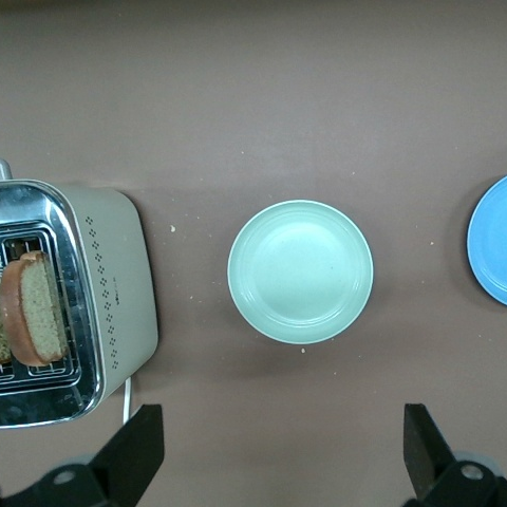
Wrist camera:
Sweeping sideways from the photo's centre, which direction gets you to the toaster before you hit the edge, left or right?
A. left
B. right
A.
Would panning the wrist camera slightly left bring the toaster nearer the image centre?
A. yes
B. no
A.
